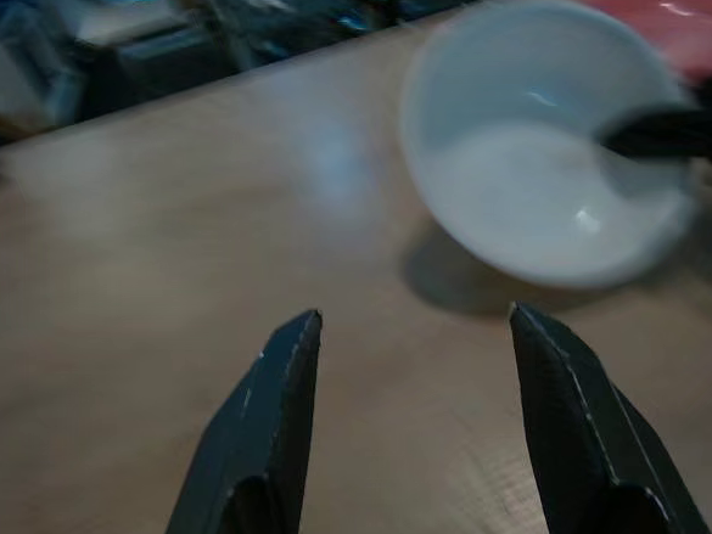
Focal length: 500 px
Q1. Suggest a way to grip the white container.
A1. Gently pinch its rim

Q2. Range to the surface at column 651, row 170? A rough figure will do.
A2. The surface at column 651, row 170 sits about 0.24 m away.

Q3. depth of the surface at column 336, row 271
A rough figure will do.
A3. 0.28 m.

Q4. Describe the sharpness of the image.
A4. Blurry, with motion blur

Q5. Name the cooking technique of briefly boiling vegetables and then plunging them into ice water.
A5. Blanching

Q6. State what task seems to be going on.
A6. Possibly handling a white bowl on a table

